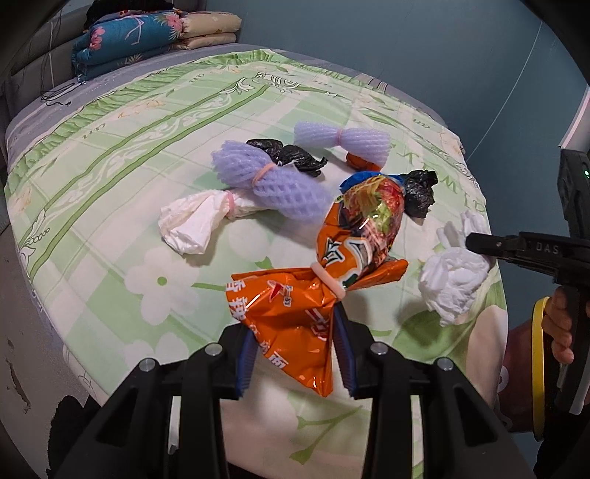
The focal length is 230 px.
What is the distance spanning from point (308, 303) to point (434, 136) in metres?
0.78

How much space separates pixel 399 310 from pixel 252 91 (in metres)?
0.57

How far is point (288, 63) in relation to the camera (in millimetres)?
686

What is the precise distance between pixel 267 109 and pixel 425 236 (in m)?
0.40

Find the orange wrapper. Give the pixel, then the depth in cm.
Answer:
(295,313), 9.8 cm

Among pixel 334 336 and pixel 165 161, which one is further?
pixel 165 161

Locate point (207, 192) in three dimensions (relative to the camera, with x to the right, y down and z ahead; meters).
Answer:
(-0.084, -0.056, 0.201)

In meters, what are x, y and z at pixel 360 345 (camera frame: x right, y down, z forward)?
(0.025, 0.036, 0.078)

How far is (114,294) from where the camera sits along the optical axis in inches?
5.77

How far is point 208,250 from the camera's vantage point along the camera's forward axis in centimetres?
19.9

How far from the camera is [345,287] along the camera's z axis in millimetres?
106

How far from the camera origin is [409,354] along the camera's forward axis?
180mm

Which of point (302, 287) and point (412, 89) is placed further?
point (412, 89)

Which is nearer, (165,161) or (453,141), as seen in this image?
(165,161)

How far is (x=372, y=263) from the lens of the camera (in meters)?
0.11

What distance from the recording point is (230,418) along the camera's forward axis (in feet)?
0.40

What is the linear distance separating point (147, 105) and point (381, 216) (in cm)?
56.3

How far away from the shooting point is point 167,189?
23.0 cm
